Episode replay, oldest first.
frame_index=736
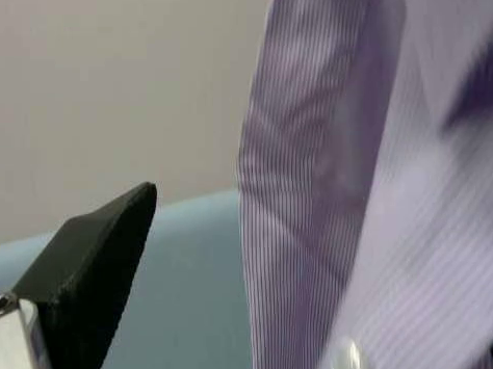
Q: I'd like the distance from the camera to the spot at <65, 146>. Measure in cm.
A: 73.4
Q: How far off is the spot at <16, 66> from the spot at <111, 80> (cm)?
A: 21.0
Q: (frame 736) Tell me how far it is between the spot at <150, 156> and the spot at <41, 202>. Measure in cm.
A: 25.6
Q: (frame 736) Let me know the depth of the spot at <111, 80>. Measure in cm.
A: 71.9
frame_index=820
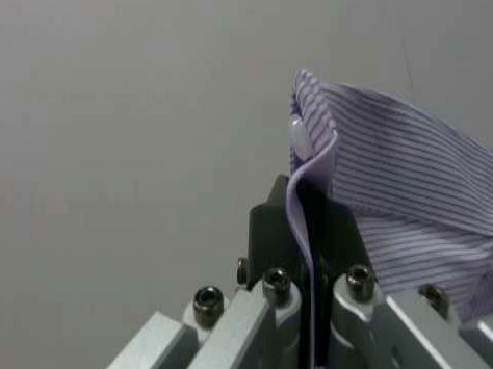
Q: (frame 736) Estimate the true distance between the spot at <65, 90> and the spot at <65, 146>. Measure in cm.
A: 8.8
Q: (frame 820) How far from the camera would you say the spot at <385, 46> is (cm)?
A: 64.7
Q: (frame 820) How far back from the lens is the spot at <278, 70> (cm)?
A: 69.4
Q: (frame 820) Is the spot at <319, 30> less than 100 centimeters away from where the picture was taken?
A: yes
